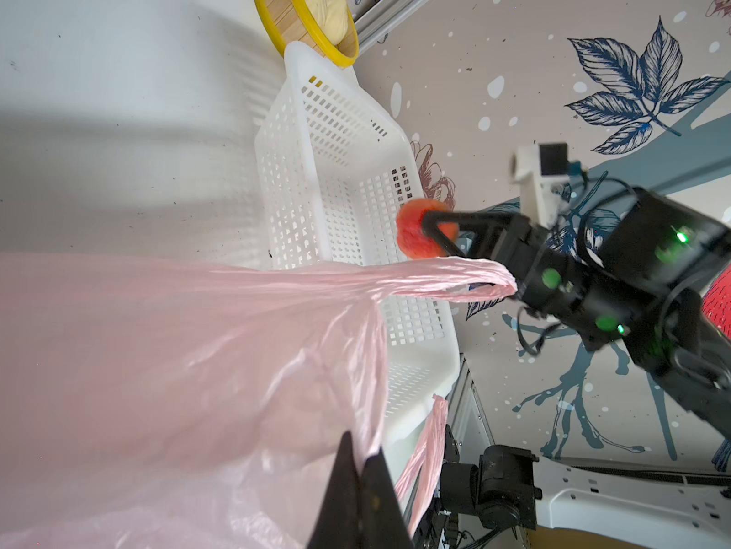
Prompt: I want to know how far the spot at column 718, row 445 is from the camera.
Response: approx. 60.4 centimeters

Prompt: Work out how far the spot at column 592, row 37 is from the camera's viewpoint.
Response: approx. 51.6 centimeters

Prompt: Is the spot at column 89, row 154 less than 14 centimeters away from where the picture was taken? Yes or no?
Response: no

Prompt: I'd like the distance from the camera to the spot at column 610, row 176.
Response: approx. 55.9 centimeters

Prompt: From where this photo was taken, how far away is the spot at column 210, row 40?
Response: approx. 32.8 centimeters

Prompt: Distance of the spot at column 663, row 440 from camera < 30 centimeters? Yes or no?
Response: no

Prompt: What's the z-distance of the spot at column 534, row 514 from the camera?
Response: approx. 39.7 centimeters

